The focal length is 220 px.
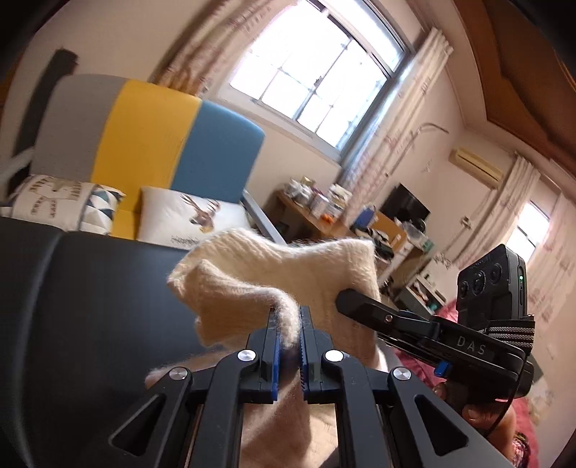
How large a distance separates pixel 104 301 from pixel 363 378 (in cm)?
39.5

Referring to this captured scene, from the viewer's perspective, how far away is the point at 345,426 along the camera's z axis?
4.6 cm

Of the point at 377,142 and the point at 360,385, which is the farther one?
the point at 377,142

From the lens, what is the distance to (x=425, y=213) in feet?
7.443

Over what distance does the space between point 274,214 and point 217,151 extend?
2.375ft

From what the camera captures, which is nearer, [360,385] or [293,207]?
[360,385]

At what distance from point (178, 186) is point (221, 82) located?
0.603 m

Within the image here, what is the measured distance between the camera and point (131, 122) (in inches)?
22.41

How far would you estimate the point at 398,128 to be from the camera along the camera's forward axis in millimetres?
1416

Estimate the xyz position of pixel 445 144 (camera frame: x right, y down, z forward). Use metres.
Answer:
(2.048, -1.401, 2.084)

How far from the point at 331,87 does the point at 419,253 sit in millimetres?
2015

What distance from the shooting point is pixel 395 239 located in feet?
6.153

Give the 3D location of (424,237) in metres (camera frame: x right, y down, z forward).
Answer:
(1.451, -0.156, 2.039)

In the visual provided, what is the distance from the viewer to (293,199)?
1.387m

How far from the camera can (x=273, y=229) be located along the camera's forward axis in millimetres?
903

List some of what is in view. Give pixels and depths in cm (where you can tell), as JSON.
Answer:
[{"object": "chair", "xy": [151, 130], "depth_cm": 63.2}, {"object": "dark worktop", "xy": [89, 288]}]

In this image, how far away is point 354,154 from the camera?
4.904ft

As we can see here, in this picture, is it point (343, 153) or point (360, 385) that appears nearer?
point (360, 385)
